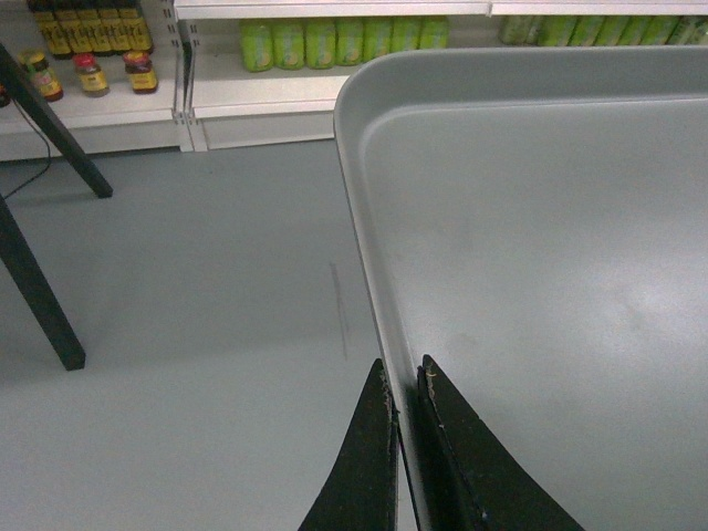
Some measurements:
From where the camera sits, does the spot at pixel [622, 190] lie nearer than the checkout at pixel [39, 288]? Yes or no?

Yes

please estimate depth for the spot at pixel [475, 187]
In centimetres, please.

Approx. 13.7 centimetres

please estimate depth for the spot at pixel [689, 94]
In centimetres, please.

Approx. 16.9 centimetres

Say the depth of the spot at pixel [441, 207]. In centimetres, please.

Approx. 13.2 centimetres

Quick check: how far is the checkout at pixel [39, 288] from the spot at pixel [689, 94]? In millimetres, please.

Approx. 1028 millimetres

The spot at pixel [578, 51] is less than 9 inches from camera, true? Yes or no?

Yes

